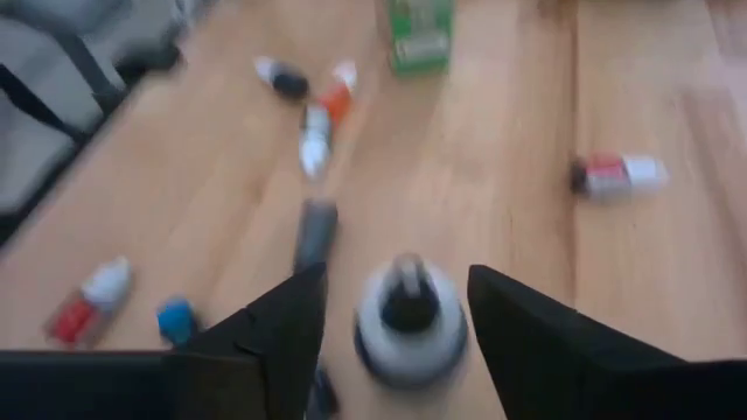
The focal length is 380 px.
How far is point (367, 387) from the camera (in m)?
0.175
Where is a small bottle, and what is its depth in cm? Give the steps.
Pixel: (82, 319)
Endpoints: (77, 290), (113, 318)
Apparent span = √((113 - 77)² + (318 - 290)²) = 46 px
Physical span ≈ 2.3 cm
Depth = focal length · physical span / apparent span = 380 · 2.3 / 46 = 19.0 cm
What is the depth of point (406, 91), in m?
0.276
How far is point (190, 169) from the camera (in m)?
0.257
